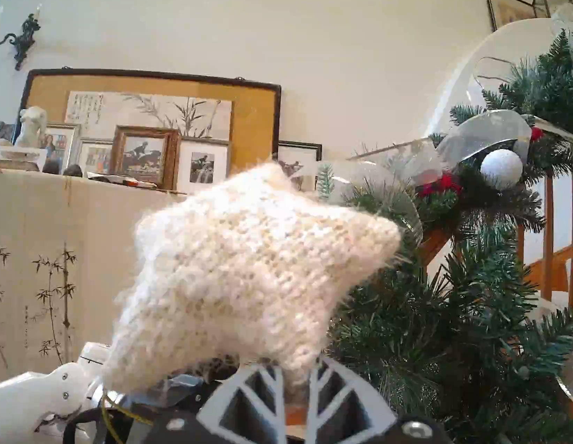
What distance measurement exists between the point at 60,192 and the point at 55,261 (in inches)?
11.00

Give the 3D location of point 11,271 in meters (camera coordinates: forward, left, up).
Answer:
(1.182, 1.059, -0.167)

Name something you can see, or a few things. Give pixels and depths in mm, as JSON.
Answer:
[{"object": "ornament", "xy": [242, 269], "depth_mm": 114}, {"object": "Christmas-tree-style decoration", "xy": [458, 309], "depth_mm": 309}]

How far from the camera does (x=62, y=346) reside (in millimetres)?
1248

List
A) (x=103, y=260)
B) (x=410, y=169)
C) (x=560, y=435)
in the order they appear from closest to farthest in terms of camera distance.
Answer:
(x=560, y=435)
(x=410, y=169)
(x=103, y=260)

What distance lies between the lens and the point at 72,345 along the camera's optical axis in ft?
4.16

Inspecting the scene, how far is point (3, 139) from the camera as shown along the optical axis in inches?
60.85

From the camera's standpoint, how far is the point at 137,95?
1.83m

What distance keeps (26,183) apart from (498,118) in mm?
1536

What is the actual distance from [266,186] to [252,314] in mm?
51

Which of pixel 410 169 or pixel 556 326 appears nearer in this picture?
pixel 556 326

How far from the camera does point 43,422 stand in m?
0.27

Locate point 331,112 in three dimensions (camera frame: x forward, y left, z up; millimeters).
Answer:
(2012, -262, 648)

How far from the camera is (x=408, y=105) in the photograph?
2097mm

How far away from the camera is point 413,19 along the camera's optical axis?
2.19 metres

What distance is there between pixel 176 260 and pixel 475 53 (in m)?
2.69

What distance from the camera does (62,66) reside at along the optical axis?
5.885ft

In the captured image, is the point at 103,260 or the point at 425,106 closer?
the point at 103,260
